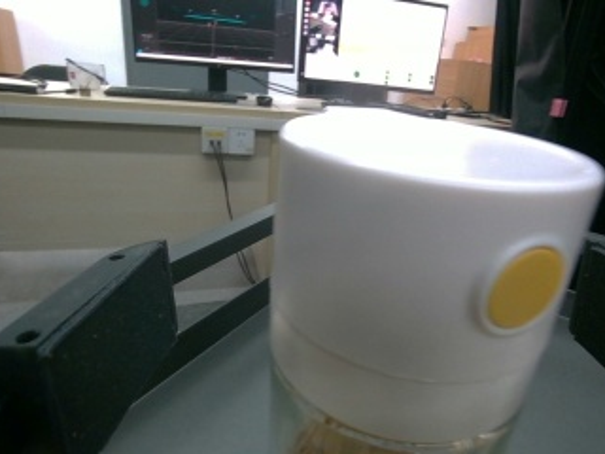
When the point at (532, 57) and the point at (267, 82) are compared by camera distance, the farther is the point at (267, 82).
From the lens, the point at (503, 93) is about 1.63m away.
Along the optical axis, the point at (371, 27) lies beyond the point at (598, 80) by 0.41m.
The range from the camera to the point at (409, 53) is 1.68m.
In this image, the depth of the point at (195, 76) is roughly 2.05m.
